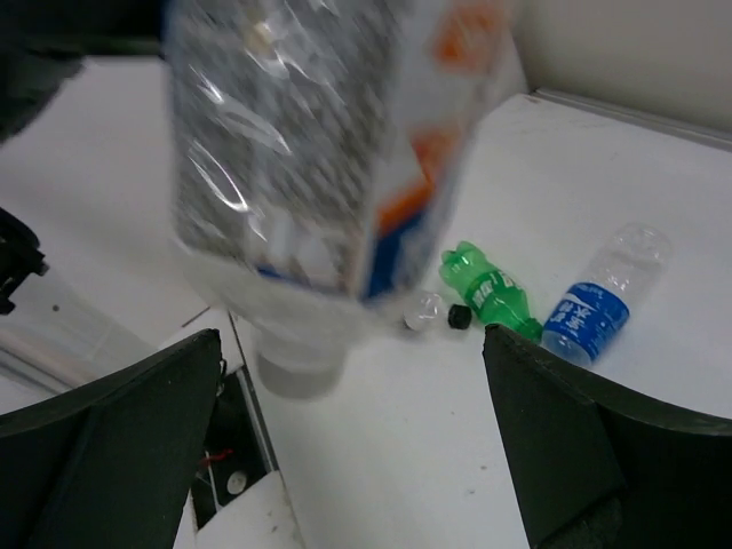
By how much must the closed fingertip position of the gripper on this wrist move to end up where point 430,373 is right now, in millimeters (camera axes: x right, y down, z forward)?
(81, 98, 403)

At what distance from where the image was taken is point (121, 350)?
48.4cm

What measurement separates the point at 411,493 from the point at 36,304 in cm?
41.0

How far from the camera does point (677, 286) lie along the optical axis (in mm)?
479

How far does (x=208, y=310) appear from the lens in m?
0.862

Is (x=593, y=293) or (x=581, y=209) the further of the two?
(x=581, y=209)

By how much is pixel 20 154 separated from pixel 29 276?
1.056ft

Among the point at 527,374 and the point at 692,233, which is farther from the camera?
the point at 692,233

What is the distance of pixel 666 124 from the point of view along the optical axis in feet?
2.102

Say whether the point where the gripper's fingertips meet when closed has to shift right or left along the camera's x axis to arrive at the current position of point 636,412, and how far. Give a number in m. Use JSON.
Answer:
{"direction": "right", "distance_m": 0.051}

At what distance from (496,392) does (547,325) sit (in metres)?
0.360

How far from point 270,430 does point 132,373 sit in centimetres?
54.2

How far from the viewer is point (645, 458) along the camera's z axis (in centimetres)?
6.3

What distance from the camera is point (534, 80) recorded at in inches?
35.10

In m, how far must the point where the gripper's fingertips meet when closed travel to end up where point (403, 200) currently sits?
0.065

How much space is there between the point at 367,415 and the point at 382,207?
0.494 metres

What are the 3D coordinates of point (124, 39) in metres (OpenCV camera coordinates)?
(-0.071, -0.070, 0.131)

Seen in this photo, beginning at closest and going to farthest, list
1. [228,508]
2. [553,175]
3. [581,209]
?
[228,508]
[581,209]
[553,175]

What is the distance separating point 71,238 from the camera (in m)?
0.705

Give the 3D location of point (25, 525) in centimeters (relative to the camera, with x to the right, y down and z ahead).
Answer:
(-5.0, 3.6, 6.5)

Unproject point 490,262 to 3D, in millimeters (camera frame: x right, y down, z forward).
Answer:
(167, -21, 621)

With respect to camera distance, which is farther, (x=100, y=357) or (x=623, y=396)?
(x=100, y=357)

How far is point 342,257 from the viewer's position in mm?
102

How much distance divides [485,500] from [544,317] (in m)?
0.215

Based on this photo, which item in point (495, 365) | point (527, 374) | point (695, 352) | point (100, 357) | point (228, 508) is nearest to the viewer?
point (527, 374)

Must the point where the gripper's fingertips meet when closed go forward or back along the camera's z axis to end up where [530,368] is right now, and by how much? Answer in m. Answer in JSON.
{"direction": "back", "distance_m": 0.043}

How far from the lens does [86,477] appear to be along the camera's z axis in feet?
0.255
